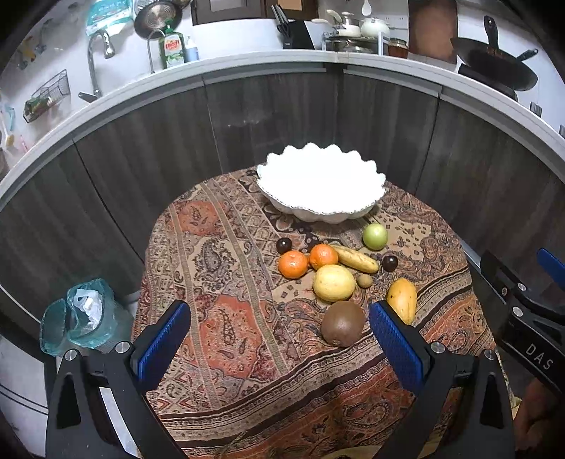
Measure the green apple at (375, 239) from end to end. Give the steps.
Physical size ≈ 4.8 cm
Opposite edges: (375, 222), (375, 250)
Size in pixels = 250 - 222 = 28 px
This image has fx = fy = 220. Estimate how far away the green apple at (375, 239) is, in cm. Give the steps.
Depth = focal length × physical size / size in pixels = 220 × 4.8 / 28 = 37.7 cm
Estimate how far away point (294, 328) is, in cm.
28.6
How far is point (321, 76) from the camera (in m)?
0.560
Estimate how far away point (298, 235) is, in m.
0.415
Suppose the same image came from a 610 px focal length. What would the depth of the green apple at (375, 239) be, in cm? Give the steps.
Depth = focal length × physical size / size in pixels = 610 × 4.8 / 28 = 104.6 cm
